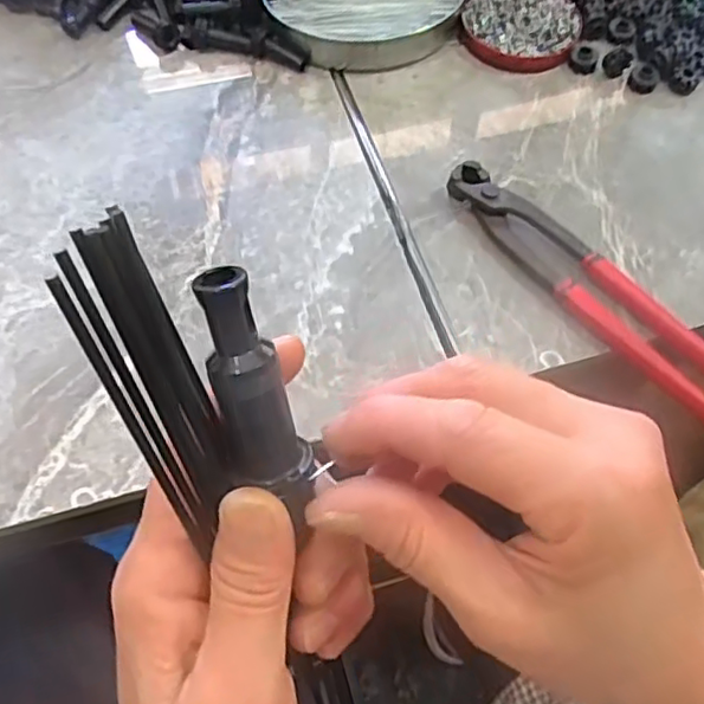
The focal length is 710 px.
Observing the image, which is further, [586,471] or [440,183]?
[440,183]

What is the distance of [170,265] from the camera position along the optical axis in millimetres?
397

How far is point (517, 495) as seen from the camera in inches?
6.88

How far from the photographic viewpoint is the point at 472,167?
415 millimetres

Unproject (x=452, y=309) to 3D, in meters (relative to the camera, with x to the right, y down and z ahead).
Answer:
(0.055, -0.023, 0.389)

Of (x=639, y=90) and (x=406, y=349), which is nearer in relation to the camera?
(x=406, y=349)

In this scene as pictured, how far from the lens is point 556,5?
48.7 cm

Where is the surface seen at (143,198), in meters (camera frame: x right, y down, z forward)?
(-0.122, -0.090, 0.419)

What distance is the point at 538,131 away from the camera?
449mm

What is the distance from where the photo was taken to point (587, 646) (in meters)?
0.181

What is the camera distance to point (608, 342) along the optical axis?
0.376 metres

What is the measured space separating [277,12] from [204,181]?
0.461 feet

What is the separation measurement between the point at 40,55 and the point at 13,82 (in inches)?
1.13

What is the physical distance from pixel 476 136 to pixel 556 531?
330mm

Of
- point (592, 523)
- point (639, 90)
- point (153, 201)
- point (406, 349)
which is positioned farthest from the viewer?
point (639, 90)

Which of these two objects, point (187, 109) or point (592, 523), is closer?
point (592, 523)

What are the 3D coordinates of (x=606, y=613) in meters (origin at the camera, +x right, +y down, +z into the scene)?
(0.063, 0.065, 0.176)

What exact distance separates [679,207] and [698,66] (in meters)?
0.115

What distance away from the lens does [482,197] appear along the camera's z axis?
407 mm

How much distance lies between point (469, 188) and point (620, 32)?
0.191m

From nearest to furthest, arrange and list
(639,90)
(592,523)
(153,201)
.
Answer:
(592,523)
(153,201)
(639,90)

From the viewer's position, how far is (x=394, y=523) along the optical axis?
190 millimetres

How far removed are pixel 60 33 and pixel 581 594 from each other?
1.589 ft
